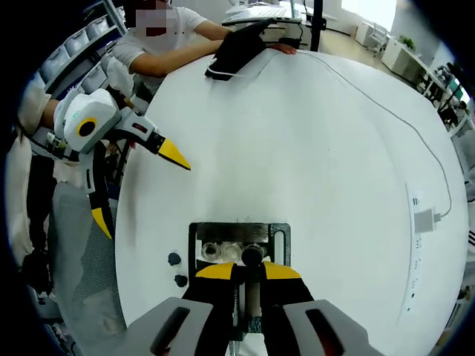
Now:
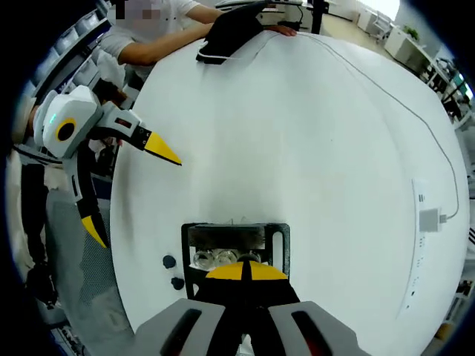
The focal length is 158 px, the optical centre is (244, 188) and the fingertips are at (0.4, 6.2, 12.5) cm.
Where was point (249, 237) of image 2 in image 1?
[253, 231]
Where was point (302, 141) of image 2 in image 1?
[300, 150]
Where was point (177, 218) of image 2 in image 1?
[183, 218]
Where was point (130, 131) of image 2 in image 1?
[146, 136]
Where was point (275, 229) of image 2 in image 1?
[277, 228]
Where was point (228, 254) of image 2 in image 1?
[234, 247]
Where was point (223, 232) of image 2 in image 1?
[231, 226]
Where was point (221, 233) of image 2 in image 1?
[229, 227]
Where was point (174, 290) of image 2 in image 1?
[176, 287]
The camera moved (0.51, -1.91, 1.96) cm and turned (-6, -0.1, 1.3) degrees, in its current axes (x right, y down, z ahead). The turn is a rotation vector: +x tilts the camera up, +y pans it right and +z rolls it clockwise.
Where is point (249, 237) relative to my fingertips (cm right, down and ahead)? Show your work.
In image 1: (253, 231)
Lens distortion: small
Corrected for the turn = (253, 231) rotated by (6, 0.1, -1.3) degrees = (254, 213)
Shift in y = 213 - 237 = -24 px
Pixels from centre = 213 - 188 = 25 px
Depth = (focal length · move down - pixels from centre · move ahead) / shift = (158 · (-1.91) - 25 · 1.96) / (-24) = (-301.78 - 49) / (-24) = -350.78 / (-24) = 14.6 cm
Right of the camera ≈ 0.4 cm
Down from the camera ≈ 4.7 cm
From the fingertips = (right, down, depth) - fingertips = (0.4, 4.7, 14.6) - (0.4, 6.2, 12.5) = (0.0, -1.5, 2.1) cm
Would the fingertips close on that exact spot? no
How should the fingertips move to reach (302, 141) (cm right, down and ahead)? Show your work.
In image 1: (300, 150)
Lens distortion: small
Corrected for the turn = (300, 150) rotated by (6, 0.1, -1.3) degrees = (301, 131)
Shift in y = 131 - 141 = -10 px
Pixels from centre = 131 - 188 = -57 px
Depth = (focal length · move down - pixels from centre · move ahead) / shift = (158 · (-1.91) - (-57) · 1.96) / (-10) = (-301.78 - (-111.72)) / (-10) = -190.06 / (-10) = 19.0 cm
Right of the camera ≈ 7.5 cm
Down from the camera ≈ -6.2 cm
From the fingertips = (right, down, depth) - fingertips = (7.5, -6.2, 19.0) - (0.4, 6.2, 12.5) = (7.1, -12.4, 6.5) cm
Would the fingertips close on that exact spot? no
